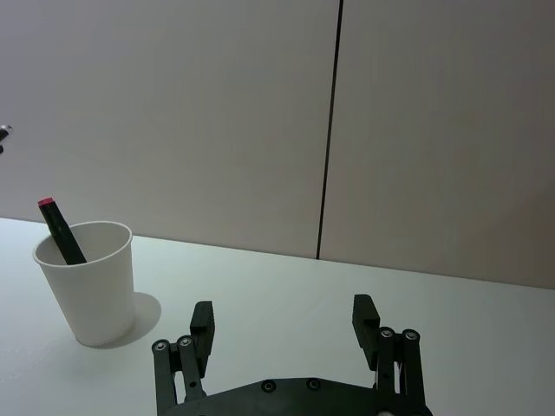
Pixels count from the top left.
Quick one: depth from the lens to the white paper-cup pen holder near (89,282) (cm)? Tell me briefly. Roughly 32 cm from the viewpoint.
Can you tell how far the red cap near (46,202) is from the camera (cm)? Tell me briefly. Roughly 34 cm from the viewpoint.
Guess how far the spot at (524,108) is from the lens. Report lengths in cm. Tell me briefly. Around 39 cm.
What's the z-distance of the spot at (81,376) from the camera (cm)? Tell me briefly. 33 cm from the camera.
